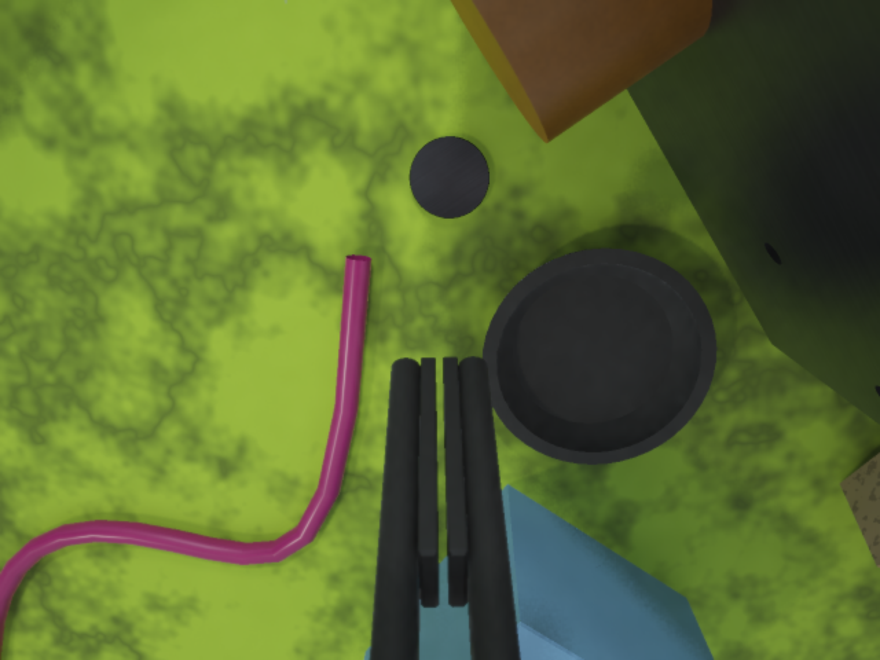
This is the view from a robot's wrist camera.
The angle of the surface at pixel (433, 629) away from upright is 0°.
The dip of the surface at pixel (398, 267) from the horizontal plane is 0°.
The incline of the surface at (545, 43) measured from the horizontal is 21°.
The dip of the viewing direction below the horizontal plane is 71°.
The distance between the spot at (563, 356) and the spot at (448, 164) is 0.055m.
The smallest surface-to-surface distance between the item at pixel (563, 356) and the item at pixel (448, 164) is 0.020m.
